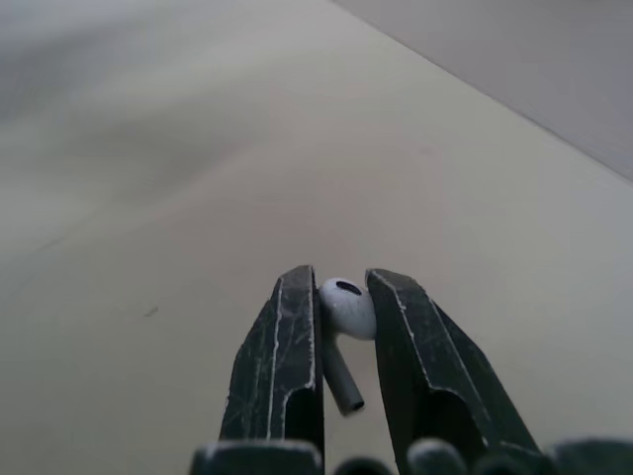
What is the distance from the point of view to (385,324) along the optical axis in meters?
0.080

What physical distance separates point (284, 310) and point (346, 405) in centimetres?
2.7

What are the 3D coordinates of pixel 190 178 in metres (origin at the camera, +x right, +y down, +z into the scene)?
(-0.052, -0.024, 0.155)

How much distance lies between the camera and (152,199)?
14.8 cm

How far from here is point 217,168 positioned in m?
0.159

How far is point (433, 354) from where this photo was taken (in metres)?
0.064

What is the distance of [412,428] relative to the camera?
2.50 inches

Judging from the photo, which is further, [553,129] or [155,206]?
[553,129]

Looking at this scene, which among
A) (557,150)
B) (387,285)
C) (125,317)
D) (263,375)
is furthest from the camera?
(557,150)

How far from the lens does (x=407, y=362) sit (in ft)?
0.216

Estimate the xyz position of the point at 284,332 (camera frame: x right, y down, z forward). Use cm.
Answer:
(-0.6, 1.6, 6.8)

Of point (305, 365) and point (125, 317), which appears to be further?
point (125, 317)

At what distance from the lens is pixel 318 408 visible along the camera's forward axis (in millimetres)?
61

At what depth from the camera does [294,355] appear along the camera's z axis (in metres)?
0.063

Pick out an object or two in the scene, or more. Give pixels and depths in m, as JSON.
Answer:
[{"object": "earbud", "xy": [347, 307], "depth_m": 0.086}]

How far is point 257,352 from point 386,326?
0.028 m
